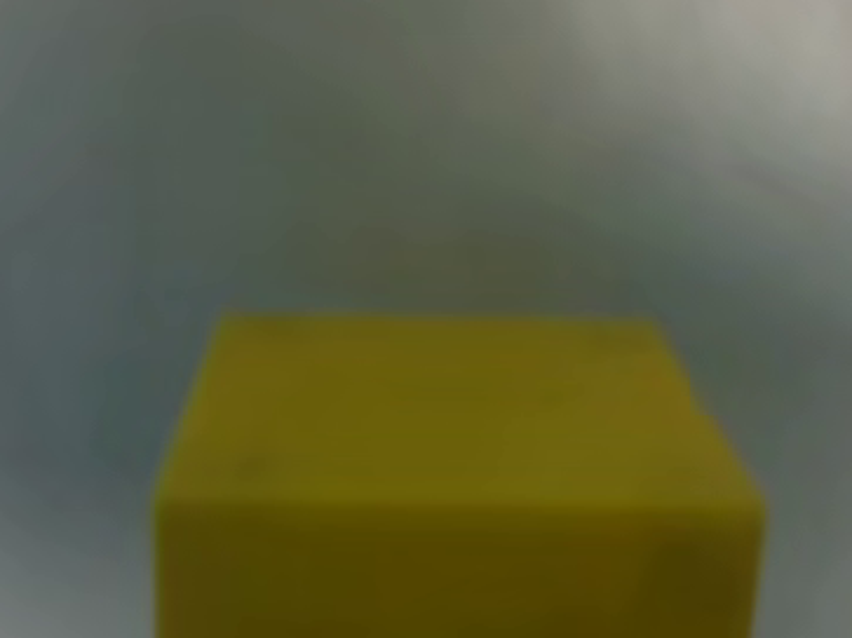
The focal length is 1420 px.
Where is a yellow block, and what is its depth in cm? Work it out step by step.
Position in the image: (456, 613)
Edge pixels: (156, 627), (749, 627)
Span in the image = 749 - 156 = 593 px
Real span: about 4.1 cm
Depth = focal length * real span / span in the image = 1420 * 4.1 / 593 = 9.8 cm
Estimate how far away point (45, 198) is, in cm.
15.2
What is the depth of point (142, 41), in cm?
14.6
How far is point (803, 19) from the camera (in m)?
0.143
